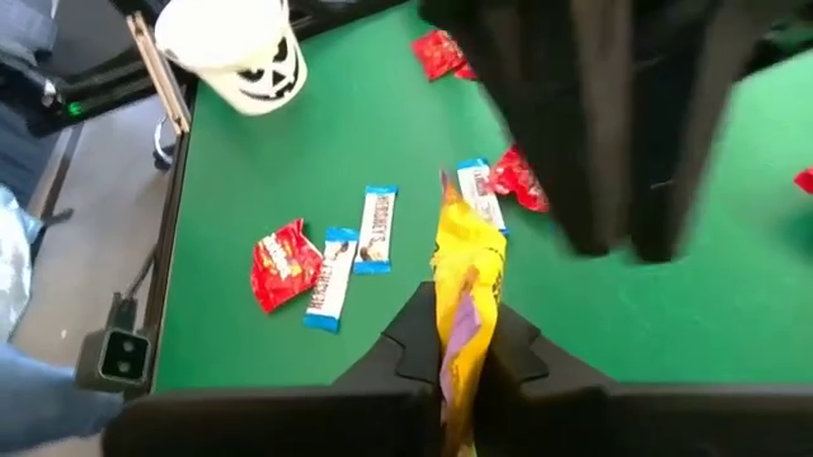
the red packet seen at (286,265) - width (cm):
6.9
Distance (the yellow candy packet seen at (470,283), the red packet seen at (286,265)) (cm):
33.6
camera proximity the yellow candy packet seen at (470,283) vs the red packet seen at (286,265):
yellow candy packet
